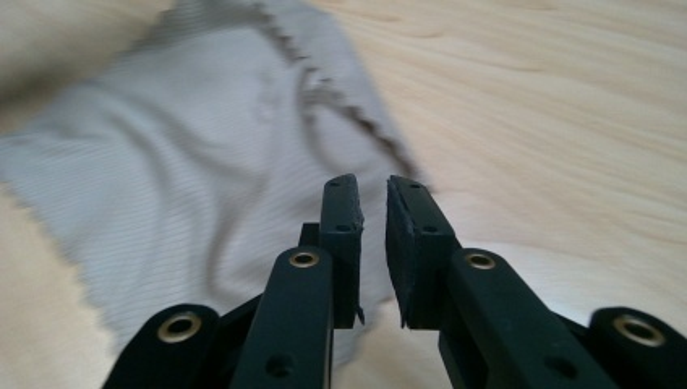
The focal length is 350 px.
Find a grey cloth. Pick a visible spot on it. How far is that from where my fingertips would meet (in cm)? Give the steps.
Where the fingertips would meet: pixel (370, 214), depth ≈ 11.2 cm
Grey cloth: pixel (170, 166), depth ≈ 18.5 cm
Forward = object depth − fingertip depth = 18.5 − 11.2 = 7.3 cm
Right of the fingertips ≈ -9.9 cm
Down from the fingertips ≈ -2.1 cm
Straight-line distance = √(forward² + right² + down²) = √(7.3² + (-9.9)² + (-2.1)²) = 12.5 cm
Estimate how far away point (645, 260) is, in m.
0.135
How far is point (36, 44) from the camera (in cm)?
26.6
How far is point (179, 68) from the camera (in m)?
0.232
